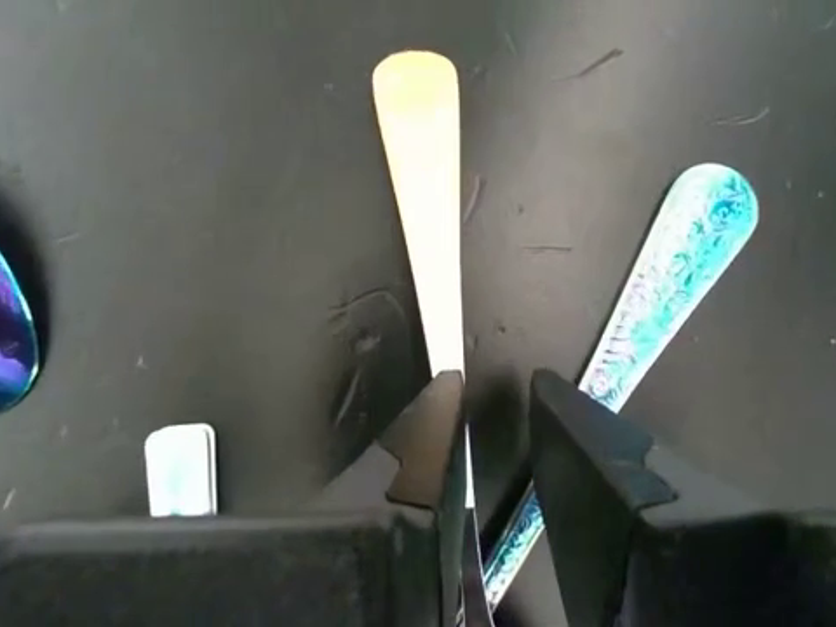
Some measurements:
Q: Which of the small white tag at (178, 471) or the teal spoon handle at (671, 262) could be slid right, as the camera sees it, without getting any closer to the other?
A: The teal spoon handle
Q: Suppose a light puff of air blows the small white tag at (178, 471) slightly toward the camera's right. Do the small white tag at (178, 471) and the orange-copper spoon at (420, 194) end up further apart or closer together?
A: Closer together
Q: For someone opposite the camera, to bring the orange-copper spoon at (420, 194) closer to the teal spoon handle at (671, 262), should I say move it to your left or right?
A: Left
